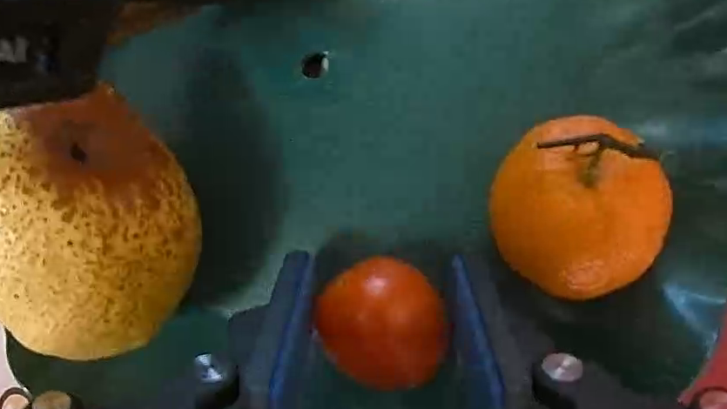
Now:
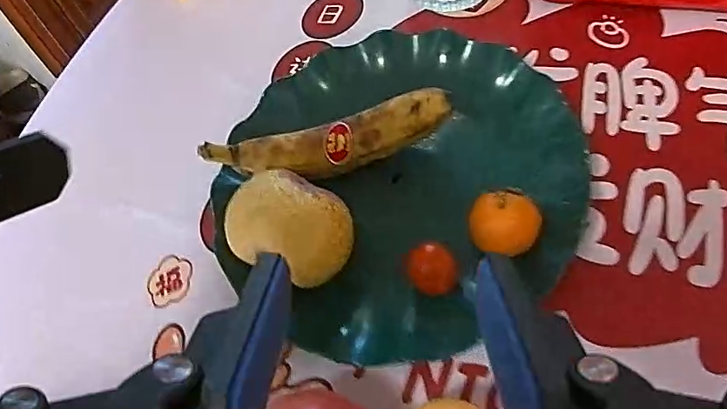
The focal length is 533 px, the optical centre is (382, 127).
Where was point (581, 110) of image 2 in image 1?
out of view
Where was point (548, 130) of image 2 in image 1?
out of view
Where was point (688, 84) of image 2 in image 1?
out of view
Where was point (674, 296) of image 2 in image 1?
out of view
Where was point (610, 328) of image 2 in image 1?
out of view
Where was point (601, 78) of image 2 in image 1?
out of view
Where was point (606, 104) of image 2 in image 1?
out of view
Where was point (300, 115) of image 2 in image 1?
out of view
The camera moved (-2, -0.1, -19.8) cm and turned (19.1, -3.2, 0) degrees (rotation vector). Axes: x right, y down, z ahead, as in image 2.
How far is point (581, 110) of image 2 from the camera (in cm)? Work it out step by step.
Same point in image 1: out of view, so can't triangulate
Depth ≈ 35.3 cm
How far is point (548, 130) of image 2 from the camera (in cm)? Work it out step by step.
Same point in image 1: out of view, so can't triangulate
Depth ≈ 32.7 cm
